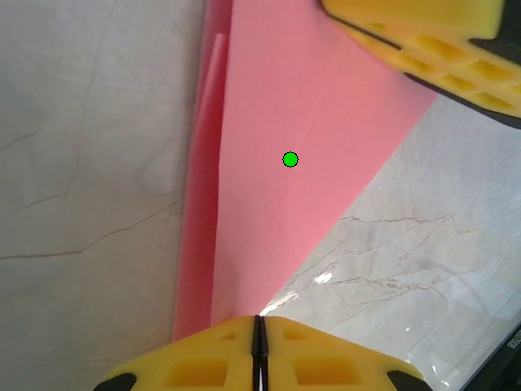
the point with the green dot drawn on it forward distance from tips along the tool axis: 2 cm
